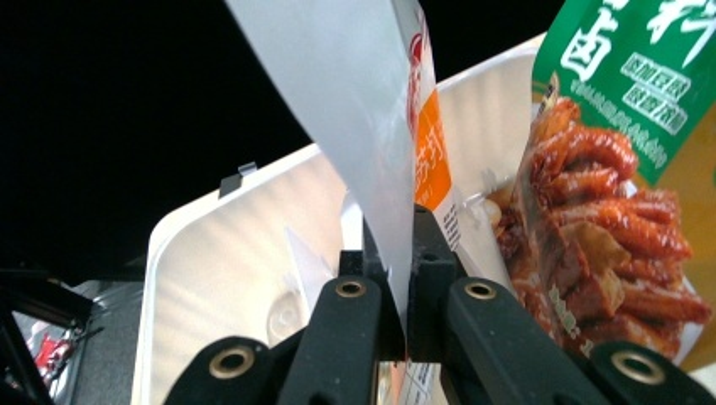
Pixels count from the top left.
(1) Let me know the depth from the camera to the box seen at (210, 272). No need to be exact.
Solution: around 8 in
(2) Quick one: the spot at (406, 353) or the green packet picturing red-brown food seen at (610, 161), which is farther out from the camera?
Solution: the green packet picturing red-brown food seen at (610, 161)
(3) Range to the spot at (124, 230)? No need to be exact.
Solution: around 39 in
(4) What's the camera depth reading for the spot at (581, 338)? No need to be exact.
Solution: around 5 in
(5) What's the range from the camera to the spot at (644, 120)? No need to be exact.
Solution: around 5 in
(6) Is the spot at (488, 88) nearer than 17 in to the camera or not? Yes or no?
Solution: yes
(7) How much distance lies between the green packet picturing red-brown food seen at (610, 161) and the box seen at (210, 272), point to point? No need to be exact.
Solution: around 8 in
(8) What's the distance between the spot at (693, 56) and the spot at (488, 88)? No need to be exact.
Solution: around 4 in
